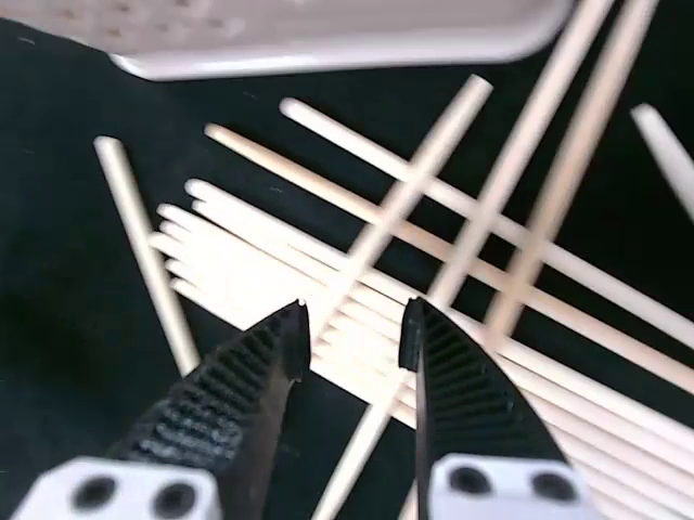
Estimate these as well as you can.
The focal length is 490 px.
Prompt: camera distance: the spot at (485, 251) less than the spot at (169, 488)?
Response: no

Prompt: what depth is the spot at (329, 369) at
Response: approximately 16.0 cm

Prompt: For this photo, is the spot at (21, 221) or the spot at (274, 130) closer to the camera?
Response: the spot at (274, 130)

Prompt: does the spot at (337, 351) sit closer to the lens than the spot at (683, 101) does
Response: no

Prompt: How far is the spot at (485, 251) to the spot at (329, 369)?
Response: approximately 6.2 cm

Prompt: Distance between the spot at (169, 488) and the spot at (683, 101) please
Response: approximately 14.5 cm

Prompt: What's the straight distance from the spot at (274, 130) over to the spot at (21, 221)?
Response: approximately 11.1 cm

